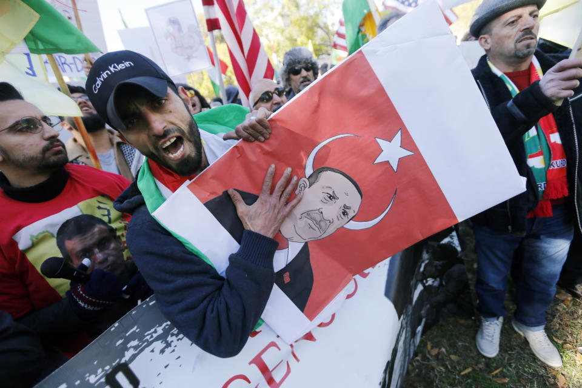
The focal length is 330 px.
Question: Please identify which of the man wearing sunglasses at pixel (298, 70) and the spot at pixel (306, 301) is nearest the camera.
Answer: the spot at pixel (306, 301)

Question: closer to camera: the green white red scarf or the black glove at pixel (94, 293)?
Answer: the black glove

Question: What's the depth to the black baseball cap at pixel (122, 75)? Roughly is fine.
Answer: 0.78 meters

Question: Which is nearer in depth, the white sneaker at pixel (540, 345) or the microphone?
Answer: the microphone

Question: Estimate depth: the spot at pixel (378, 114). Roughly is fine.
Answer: 0.75 meters

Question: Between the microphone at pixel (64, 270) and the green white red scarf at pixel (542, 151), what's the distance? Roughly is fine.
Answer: 1.39 meters

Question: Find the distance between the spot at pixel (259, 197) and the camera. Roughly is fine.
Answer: 0.77 meters

